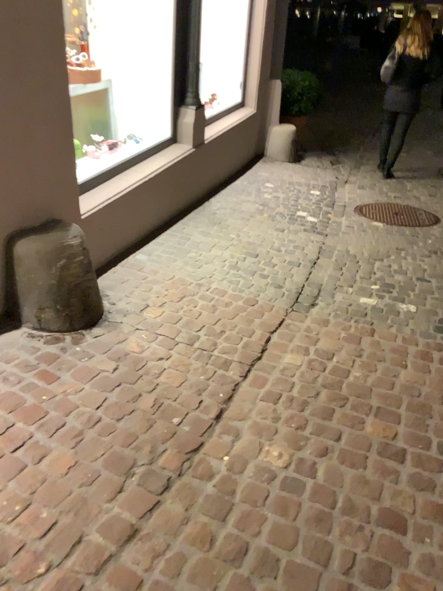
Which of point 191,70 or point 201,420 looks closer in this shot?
point 201,420

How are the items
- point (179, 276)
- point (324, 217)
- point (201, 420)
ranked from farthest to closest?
point (324, 217) > point (179, 276) > point (201, 420)

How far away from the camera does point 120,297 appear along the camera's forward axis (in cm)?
269

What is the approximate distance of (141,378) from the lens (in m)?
2.09

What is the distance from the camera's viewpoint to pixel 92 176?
301cm

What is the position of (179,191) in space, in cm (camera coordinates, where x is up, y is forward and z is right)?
(85, 404, -34)

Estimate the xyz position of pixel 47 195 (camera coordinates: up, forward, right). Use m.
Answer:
(0.47, 2.34, -0.82)

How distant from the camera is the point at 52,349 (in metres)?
2.18

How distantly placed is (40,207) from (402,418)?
6.00 feet

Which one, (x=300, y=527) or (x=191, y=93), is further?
(x=191, y=93)

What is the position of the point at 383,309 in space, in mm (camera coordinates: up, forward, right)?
(-79, 2822, 913)

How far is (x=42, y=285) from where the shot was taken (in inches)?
87.8

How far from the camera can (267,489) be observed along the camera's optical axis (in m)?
1.62

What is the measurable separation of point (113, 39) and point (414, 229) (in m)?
2.86

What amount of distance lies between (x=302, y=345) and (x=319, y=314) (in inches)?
13.9

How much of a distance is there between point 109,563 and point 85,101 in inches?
139

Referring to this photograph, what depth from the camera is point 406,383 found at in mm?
2202

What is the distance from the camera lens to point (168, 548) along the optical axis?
55.6 inches

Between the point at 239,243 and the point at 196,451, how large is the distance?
2.07 metres

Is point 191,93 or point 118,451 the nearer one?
point 118,451

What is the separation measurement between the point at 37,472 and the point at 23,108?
1.46 meters

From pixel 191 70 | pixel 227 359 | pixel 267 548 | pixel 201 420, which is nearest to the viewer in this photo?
pixel 267 548

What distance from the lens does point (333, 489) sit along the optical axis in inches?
64.3
